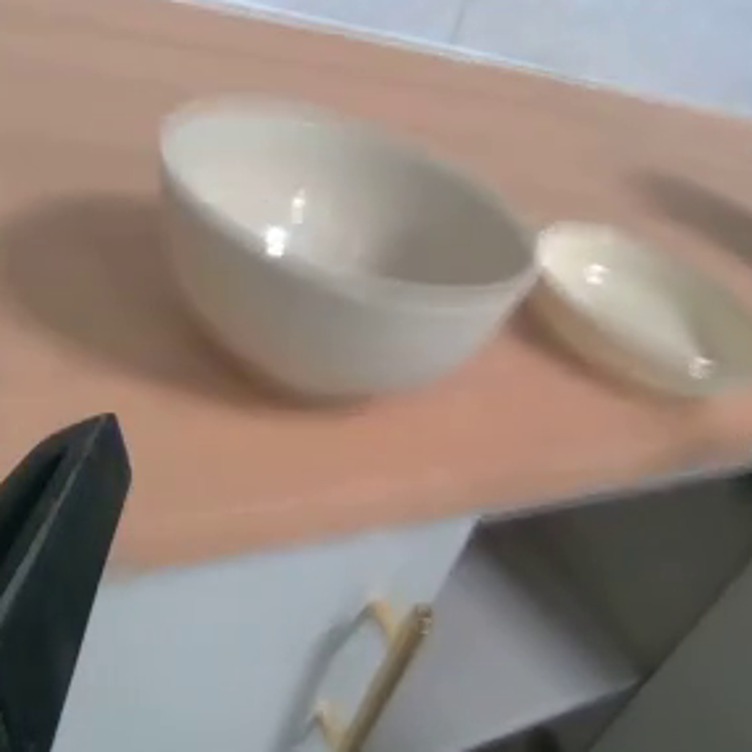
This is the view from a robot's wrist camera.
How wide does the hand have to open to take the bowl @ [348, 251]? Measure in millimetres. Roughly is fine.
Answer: It's about 116 millimetres across.
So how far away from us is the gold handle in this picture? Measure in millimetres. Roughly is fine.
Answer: Approximately 439 millimetres.
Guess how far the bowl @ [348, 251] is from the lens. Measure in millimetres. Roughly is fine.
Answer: Somewhere near 367 millimetres.
